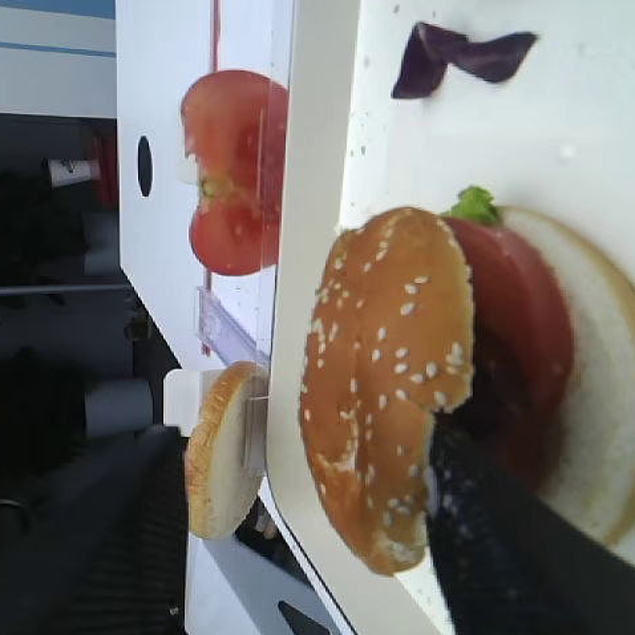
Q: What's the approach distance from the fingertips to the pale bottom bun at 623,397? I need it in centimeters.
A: Around 2.7 centimeters to go.
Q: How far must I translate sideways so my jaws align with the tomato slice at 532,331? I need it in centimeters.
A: About 5.4 centimeters to the right.
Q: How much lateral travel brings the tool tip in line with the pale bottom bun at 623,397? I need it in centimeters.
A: 7.0 centimeters to the right, more or less.
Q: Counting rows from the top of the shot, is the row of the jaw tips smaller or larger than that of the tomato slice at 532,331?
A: The row number is larger for the jaw tips.
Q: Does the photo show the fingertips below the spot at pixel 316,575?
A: No.
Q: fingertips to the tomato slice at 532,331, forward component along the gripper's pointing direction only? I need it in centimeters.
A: 4.1 centimeters more.
